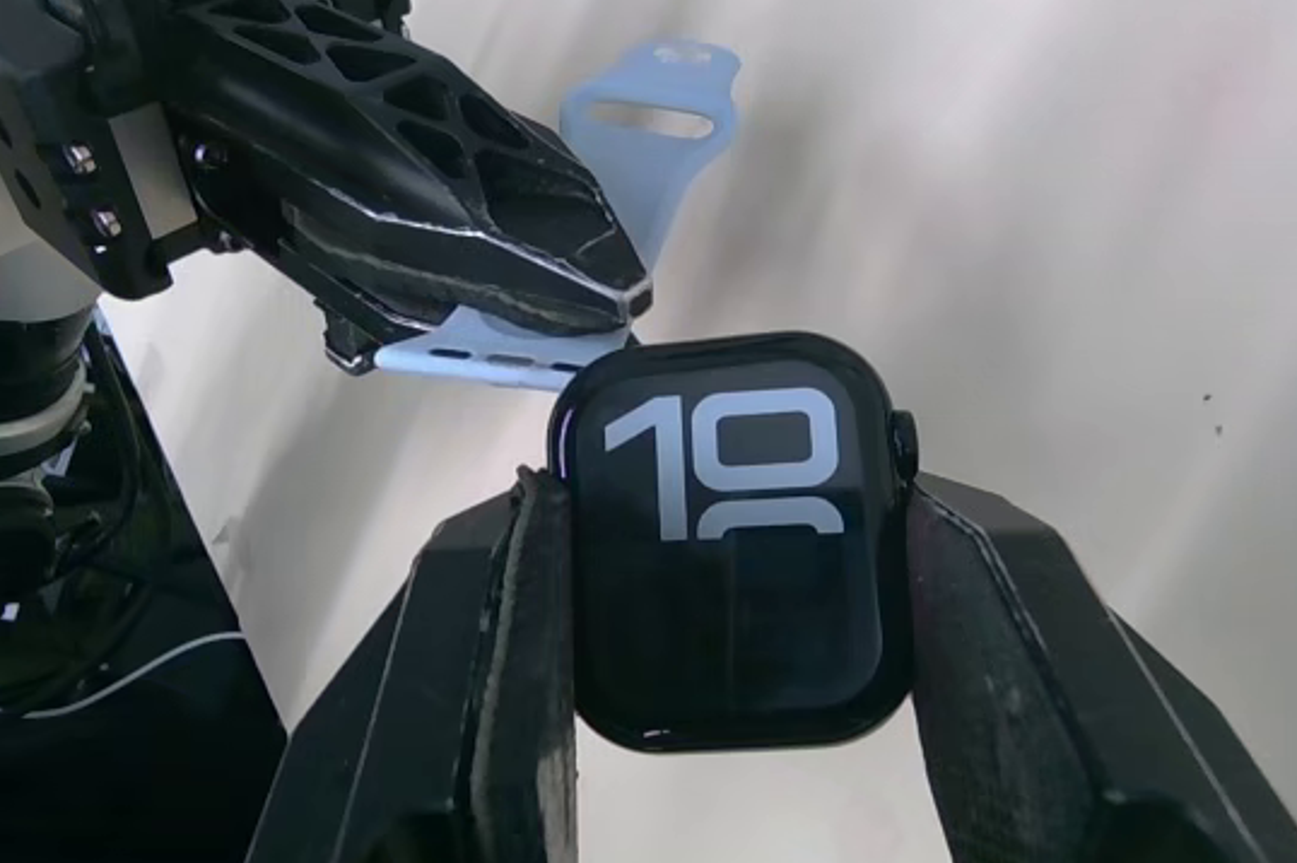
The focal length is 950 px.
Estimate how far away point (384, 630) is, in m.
0.069
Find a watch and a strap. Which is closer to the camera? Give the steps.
Watch: at (736, 546), depth: about 9.2 cm
Strap: at (652, 109), depth: about 15.8 cm
Comparison: 9.2 < 15.8
Answer: watch
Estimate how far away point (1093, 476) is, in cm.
13.7
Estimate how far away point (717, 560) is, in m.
0.092
